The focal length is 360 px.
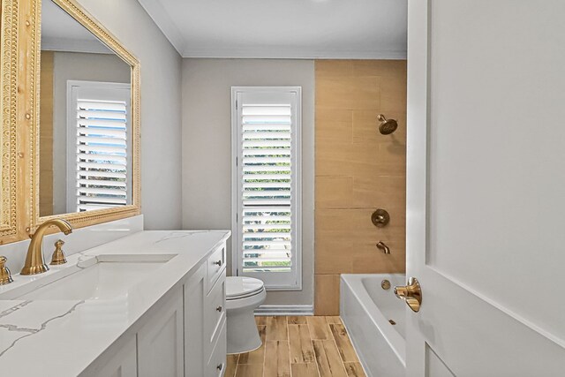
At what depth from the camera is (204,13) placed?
266 centimetres

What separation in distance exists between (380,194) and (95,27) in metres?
2.57

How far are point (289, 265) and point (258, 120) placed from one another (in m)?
1.35

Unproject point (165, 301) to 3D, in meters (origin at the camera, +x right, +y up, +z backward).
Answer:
(-0.34, -0.33, -1.05)

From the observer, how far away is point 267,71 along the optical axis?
10.9 feet

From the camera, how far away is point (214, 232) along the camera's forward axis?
7.24ft

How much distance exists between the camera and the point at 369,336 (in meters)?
2.35

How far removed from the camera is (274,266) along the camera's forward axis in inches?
129

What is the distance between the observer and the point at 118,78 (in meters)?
1.99

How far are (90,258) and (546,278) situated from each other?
60.4 inches

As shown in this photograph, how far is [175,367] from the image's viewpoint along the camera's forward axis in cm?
127

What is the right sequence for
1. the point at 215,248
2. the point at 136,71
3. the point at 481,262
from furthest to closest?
the point at 136,71 > the point at 215,248 > the point at 481,262

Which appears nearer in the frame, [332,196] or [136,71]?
[136,71]

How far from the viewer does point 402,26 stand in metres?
2.87

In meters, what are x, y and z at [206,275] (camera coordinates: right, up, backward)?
(-0.36, -0.41, -1.71)

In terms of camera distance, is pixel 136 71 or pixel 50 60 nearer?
pixel 50 60

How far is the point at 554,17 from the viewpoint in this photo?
50cm

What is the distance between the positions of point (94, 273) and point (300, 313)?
223cm

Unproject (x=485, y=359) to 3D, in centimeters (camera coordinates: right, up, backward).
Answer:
(35, -30, -63)

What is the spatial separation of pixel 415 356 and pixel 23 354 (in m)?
0.87

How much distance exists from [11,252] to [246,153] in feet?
7.33

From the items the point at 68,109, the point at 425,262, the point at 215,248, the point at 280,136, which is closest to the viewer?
the point at 425,262

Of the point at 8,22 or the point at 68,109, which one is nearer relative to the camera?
the point at 8,22
